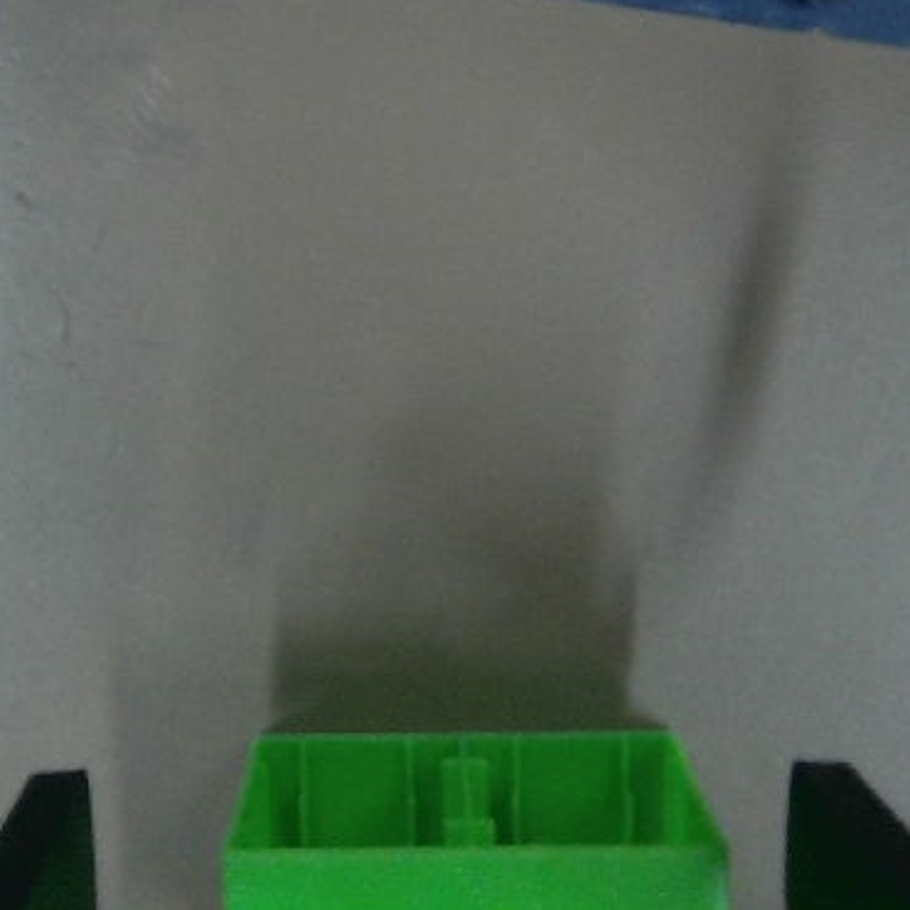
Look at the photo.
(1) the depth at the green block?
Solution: 14 cm
